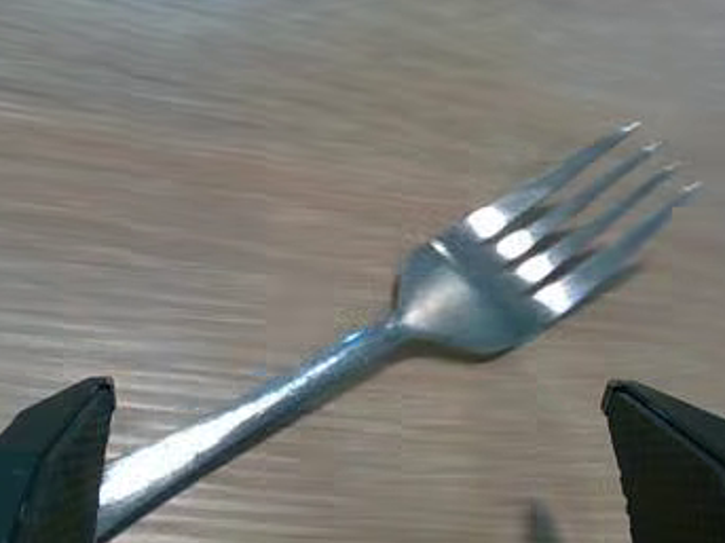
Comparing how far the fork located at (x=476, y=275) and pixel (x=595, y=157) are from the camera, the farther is pixel (x=595, y=157).
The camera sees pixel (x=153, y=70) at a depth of 144 mm.
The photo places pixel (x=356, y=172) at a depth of 144 mm.
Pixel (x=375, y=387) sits 126 mm from the camera.
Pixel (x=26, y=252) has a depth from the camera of 119 mm.
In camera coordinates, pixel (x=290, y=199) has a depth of 138 mm.
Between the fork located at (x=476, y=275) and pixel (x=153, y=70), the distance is 64 mm.
